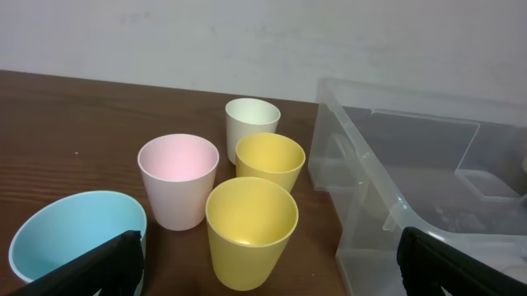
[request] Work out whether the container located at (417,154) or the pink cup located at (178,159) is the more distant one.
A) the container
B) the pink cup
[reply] A)
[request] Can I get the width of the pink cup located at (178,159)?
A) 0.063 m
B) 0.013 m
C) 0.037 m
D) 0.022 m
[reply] A)
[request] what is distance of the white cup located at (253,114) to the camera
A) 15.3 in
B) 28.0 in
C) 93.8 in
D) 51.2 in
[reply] A)
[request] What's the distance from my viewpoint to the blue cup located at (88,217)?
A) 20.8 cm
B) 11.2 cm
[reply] A)
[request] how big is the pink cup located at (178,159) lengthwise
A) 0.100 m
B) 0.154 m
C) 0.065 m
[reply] A)
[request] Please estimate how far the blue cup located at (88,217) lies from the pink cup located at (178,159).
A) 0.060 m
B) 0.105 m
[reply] B)
